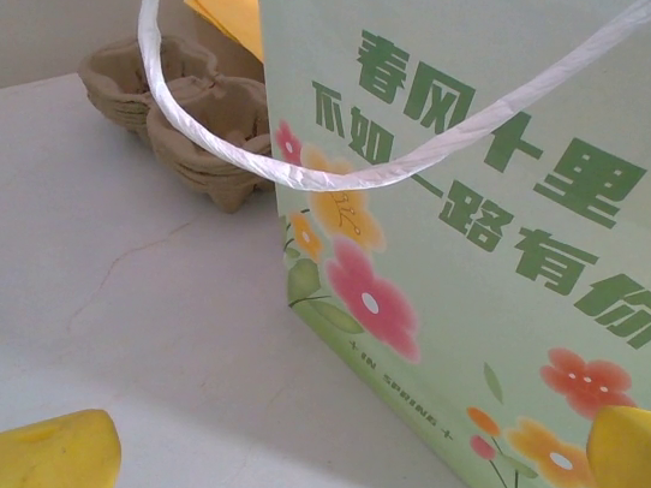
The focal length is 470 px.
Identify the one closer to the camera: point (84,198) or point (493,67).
point (493,67)
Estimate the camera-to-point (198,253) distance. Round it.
roughly 37 cm
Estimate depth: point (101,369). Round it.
roughly 30 cm
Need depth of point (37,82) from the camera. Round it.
roughly 52 cm
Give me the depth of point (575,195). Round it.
roughly 11 cm
